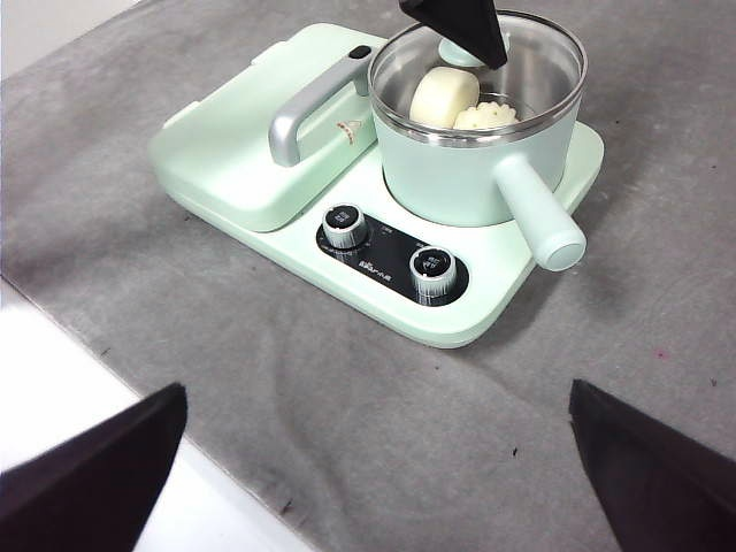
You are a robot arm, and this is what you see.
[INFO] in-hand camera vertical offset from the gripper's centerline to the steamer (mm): up by 7
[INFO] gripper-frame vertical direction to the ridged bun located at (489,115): up
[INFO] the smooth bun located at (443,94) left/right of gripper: right
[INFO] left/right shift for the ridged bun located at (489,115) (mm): right by 86
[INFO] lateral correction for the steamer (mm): right by 66
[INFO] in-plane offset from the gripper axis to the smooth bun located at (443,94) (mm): right by 51, up by 56
